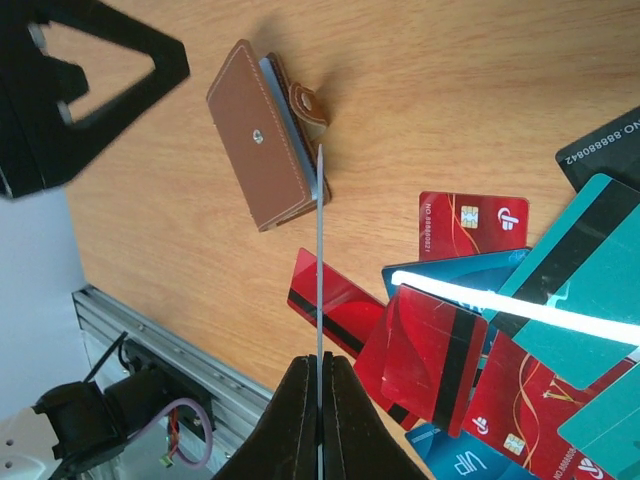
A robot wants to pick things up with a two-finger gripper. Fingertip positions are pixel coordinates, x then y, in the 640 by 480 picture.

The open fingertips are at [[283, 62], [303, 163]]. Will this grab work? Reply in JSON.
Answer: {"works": false, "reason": "misses"}

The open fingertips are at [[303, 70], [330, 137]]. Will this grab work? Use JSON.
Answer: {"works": true}

